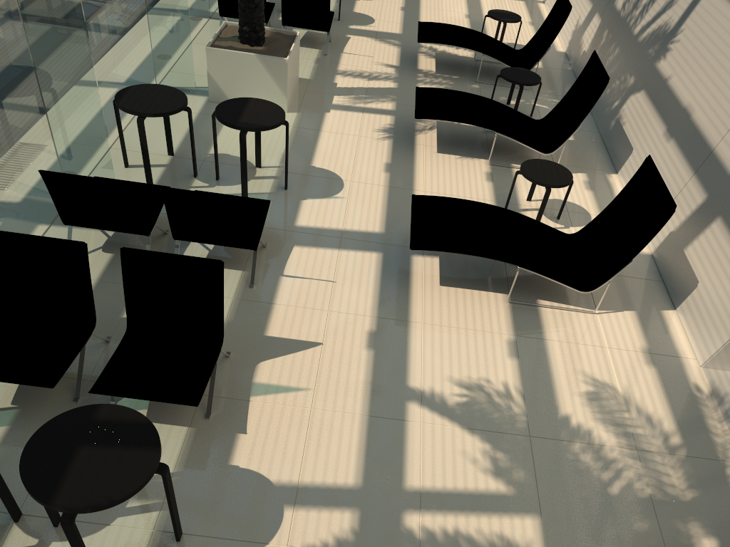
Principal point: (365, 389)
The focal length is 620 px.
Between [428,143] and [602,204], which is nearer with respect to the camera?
[602,204]

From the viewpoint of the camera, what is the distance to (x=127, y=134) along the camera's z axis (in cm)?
708

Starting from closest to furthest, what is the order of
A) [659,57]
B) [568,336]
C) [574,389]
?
[574,389]
[568,336]
[659,57]

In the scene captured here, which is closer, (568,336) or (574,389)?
(574,389)

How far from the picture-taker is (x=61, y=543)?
3.67 meters

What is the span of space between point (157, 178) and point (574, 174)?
4906mm

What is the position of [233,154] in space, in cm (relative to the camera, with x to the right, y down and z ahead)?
(-149, -265, 704)

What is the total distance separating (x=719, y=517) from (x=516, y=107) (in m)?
6.17

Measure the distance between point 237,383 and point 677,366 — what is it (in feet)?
12.3

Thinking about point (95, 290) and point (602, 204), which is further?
point (602, 204)

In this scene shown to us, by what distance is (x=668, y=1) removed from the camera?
305 inches

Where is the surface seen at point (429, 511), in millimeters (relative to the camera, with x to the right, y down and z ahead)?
(426, 806, 4103)

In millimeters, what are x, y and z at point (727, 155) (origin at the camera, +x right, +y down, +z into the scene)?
(3403, -2193, 5835)

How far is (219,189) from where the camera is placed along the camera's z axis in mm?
6507

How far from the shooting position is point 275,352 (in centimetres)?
495

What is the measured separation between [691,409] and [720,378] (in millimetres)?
567

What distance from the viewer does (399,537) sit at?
3945 mm

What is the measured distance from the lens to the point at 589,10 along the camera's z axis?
10183mm

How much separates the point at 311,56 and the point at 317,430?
283 inches

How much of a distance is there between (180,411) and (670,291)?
4752mm

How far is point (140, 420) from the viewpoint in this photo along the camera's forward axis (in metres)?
3.39

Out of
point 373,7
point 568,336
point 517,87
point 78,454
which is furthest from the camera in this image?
point 373,7

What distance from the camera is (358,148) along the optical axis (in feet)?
24.5
